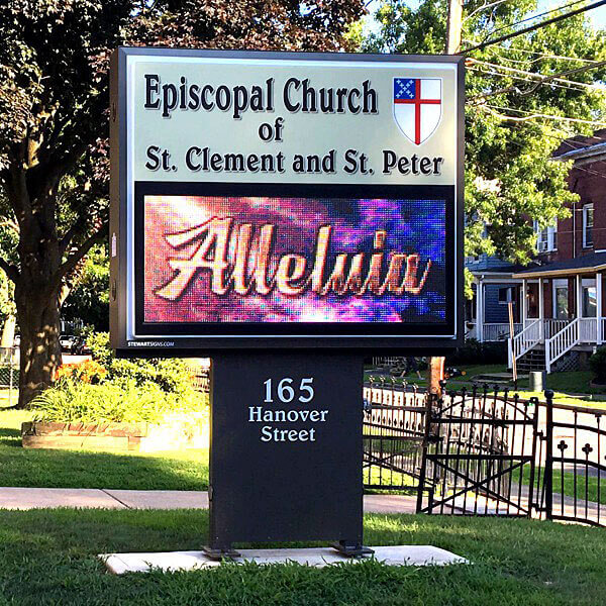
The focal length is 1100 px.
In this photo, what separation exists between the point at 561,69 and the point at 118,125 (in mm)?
32347

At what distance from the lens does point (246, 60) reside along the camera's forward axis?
287 inches

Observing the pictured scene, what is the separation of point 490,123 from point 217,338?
29020 mm

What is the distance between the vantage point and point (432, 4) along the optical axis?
121 feet

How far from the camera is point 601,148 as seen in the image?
43281 mm

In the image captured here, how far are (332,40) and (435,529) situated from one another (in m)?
14.5

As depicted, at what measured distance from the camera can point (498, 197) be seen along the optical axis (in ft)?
126

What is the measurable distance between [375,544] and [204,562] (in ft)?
5.25

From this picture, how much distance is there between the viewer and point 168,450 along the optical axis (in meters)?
16.4

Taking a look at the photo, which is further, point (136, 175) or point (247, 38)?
point (247, 38)

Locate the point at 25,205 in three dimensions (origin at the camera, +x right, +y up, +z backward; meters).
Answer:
(-5.88, 2.07, -23.39)

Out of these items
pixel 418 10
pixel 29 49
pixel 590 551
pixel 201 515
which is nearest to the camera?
pixel 590 551

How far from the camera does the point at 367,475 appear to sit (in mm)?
14883

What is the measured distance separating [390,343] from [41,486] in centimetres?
656

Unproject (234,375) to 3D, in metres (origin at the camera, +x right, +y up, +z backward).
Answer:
(-0.46, -0.49, -7.44)

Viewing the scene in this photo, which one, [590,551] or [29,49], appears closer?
[590,551]

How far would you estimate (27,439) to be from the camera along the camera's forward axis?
16.2 meters

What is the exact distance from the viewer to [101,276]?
4272 centimetres

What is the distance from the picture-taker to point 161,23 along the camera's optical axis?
19.6m

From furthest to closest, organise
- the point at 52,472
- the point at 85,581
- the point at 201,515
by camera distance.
the point at 52,472
the point at 201,515
the point at 85,581

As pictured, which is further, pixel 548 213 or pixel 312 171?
pixel 548 213

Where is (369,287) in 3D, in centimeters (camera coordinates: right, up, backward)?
(44, 10, -733)

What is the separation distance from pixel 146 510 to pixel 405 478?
516 cm
